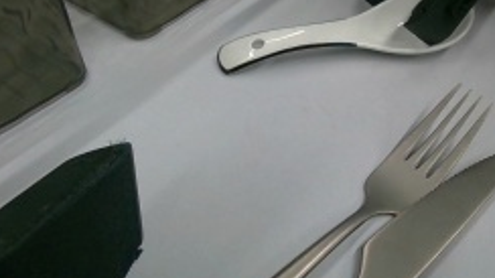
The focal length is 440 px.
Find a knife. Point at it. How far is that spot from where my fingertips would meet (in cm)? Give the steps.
Where the fingertips would meet: at (354, 155), depth ≈ 11.2 cm
Knife: at (408, 244), depth ≈ 16.0 cm
Ahead = object depth − fingertip depth = 16.0 − 11.2 = 4.8 cm
Right of the fingertips ≈ 2.4 cm
Down from the fingertips ≈ 3.5 cm
Distance = √(ahead² + right² + down²) = √(4.8² + 2.4² + 3.5²) = 6.4 cm
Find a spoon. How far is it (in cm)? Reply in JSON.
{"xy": [372, 31], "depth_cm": 23.1}
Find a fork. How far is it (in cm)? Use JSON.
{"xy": [416, 165], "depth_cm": 18.6}
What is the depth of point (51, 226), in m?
0.064
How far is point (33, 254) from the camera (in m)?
0.061
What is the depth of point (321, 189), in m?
0.175
